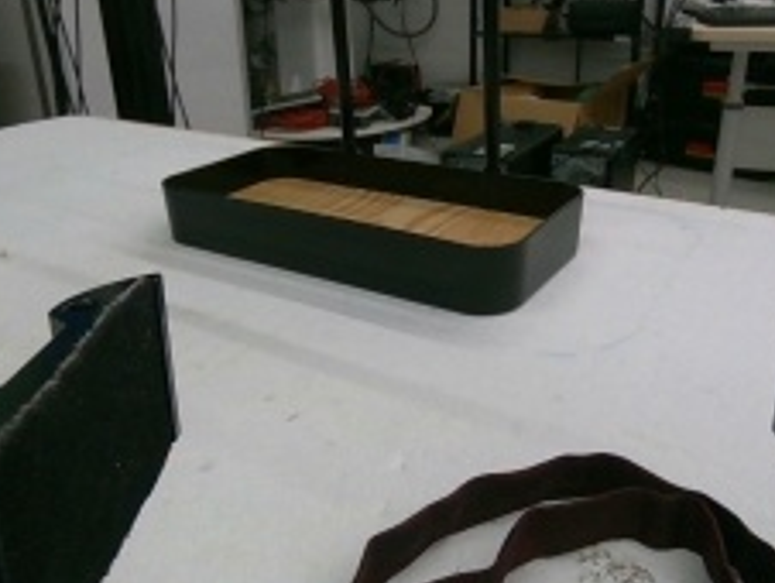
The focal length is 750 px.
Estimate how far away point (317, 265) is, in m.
0.336
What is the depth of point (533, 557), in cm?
17.8
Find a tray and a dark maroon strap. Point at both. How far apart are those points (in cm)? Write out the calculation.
Tray: at (320, 193), depth ~ 42.2 cm
Dark maroon strap: at (625, 505), depth ~ 18.1 cm
Gap across the image ~ 14.4 cm
Depth gap = 42.2 - 18.1 = 24.1 cm
Total distance = sqrt(gap across the image**2 + depth gap**2) = sqrt(14.4**2 + 24.1**2) = 28.1 cm
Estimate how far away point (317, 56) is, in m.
2.986
